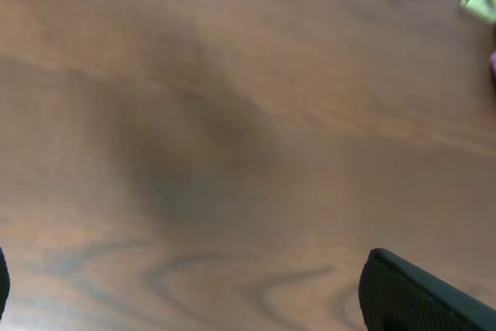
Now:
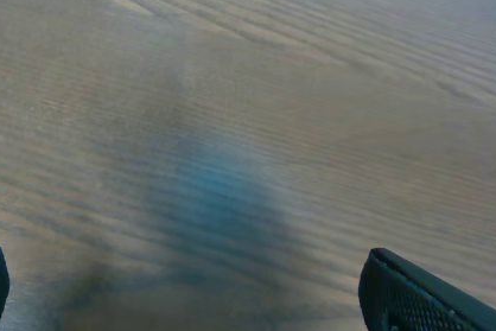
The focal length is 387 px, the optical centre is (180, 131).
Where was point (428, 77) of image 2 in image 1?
[295, 109]
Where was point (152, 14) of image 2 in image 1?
[116, 80]
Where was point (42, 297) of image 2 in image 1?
[67, 255]
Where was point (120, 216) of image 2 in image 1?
[101, 214]
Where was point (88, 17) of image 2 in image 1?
[77, 87]
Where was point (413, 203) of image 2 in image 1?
[262, 196]
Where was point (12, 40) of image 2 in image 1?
[34, 111]
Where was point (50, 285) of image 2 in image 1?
[70, 249]
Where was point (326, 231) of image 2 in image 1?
[209, 216]
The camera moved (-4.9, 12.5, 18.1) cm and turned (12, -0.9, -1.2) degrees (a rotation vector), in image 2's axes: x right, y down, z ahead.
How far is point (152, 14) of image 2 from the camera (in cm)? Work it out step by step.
Match in image 1: (116, 80)
Lens distortion: small
With the camera's turn undone = (116, 80) rotated by (-12, 0.9, 1.2) degrees = (123, 160)
Disparity in y = 160 - 14 = 146 px
Pixels from centre = 160 - 131 = 29 px
Depth = (focal length * move down - pixels from centre * move ahead) / disparity = (387 * 12.5 - 29 * 18.1) / 146 = (4837.5 - 524.9) / 146 = 4312.6 / 146 = 29.5 cm
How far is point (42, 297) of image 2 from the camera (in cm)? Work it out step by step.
Match in image 1: (67, 255)
Lens distortion: small
With the camera's turn undone = (67, 255) rotated by (-12, 0.9, 1.2) degrees = (59, 349)
Disparity in y = 349 - 297 = 52 px
Pixels from centre = 349 - 131 = 218 px
Depth = (focal length * move down - pixels from centre * move ahead) / disparity = (387 * 12.5 - 218 * 18.1) / 52 = (4837.5 - 3945.8) / 52 = 891.7 / 52 = 17.1 cm
